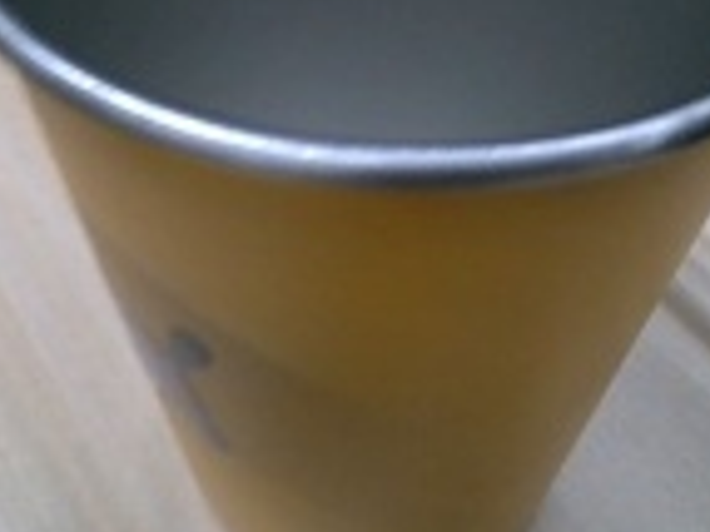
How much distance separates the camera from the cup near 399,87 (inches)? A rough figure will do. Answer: 6
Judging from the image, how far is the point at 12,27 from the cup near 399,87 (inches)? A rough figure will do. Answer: 4
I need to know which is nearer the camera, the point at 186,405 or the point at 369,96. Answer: point at 186,405
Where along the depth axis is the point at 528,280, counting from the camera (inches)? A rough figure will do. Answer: 3
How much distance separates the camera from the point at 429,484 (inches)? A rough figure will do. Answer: 5
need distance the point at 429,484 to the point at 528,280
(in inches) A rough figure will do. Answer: 2
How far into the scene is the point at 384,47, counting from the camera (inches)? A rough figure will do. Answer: 6
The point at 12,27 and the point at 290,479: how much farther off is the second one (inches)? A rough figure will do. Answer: 2
